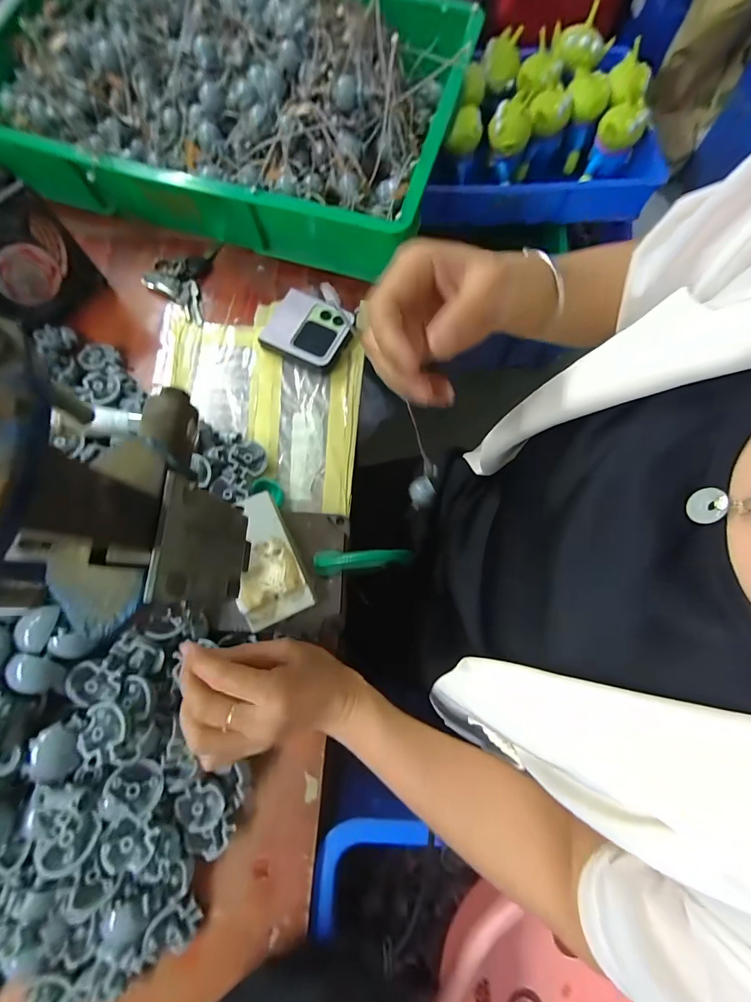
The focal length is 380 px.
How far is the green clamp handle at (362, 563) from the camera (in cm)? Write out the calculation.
Edge pixels: (313, 564), (409, 561)
Real size ≈ 8.6 cm
Apparent size = sqrt((409 - 313)^2 + (564 - 561)^2) = 96 px
Depth = focal length * real size / apparent size = 380 * 8.6 / 96 = 34.0 cm
